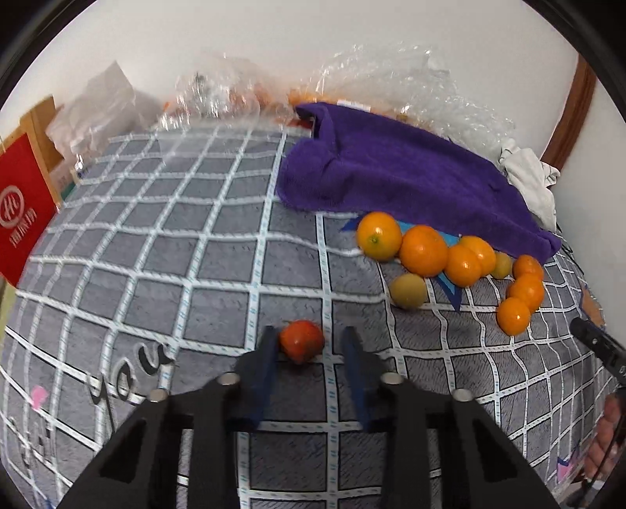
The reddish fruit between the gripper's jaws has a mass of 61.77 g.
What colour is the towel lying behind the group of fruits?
Purple
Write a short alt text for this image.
A gripper poised around a small fruit on a checked cloth.
What's the actual width across the small red fruit located at 301,345? A rough figure will do.
about 0.02 m
Could you work out the distance between the purple towel located at 391,176 and the yellowish fruit located at 408,292? A rough figure will do.
about 0.10 m
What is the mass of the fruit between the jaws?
61.77 g
Work out which of the purple towel located at 391,176 and the small red fruit located at 301,345 is closer to the camera.
the small red fruit
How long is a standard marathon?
A standard marathon is 42.195 kilometres long.
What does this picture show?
A black gripper reaches towards a small reddish fruit on a grey checked cloth, with more round fruits, a towel and clear plastic bags behind it.
